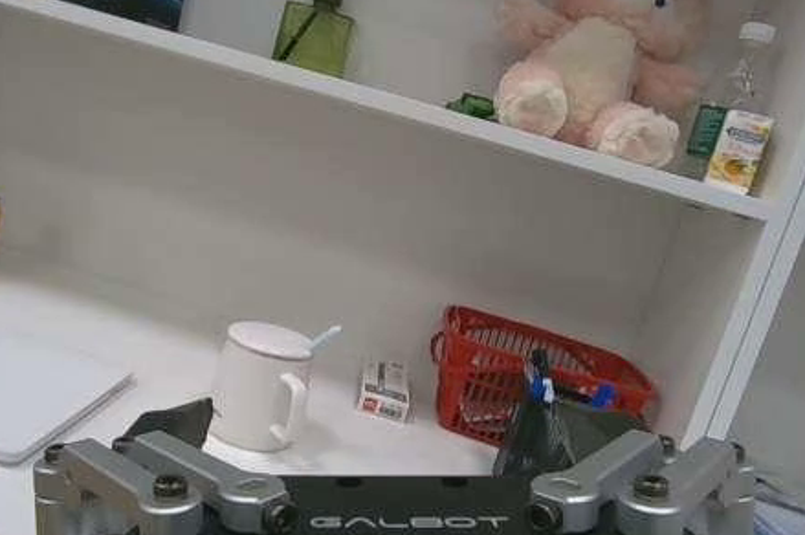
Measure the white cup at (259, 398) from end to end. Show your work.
True size ≈ 11.1 cm
Edges: (254, 450), (267, 324)
Size in pixels = √((267 − 254)² + (450 − 324)²) = 127 px
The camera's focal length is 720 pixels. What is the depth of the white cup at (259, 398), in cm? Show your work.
Depth = focal length × true size / size in pixels = 720 × 11.1 / 127 = 62.9 cm
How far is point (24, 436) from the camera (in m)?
0.53
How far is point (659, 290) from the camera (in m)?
0.88
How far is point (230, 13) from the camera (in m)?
0.92
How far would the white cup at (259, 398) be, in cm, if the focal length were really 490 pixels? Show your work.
Depth = focal length × true size / size in pixels = 490 × 11.1 / 127 = 42.8 cm
